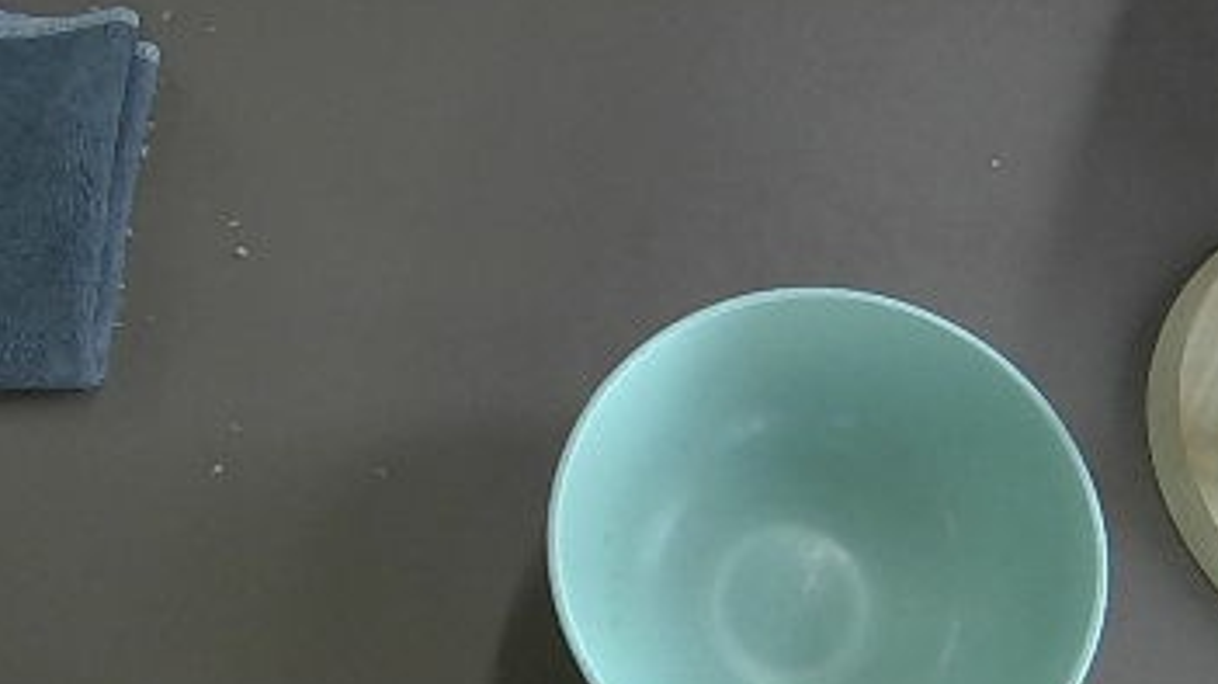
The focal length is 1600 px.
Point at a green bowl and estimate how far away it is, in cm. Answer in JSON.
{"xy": [831, 522], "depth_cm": 43.5}
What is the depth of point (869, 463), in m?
0.430
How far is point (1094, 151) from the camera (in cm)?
48.8
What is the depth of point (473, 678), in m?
0.434
